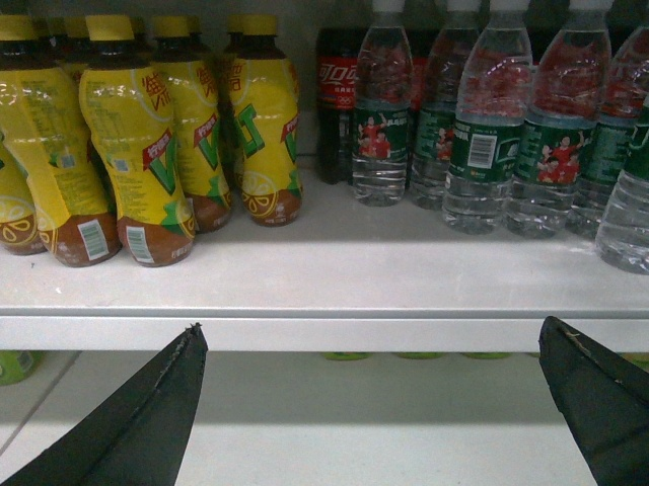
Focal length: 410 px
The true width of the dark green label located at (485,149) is 6.0 cm.
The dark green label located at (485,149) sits 38.5 cm from the camera.
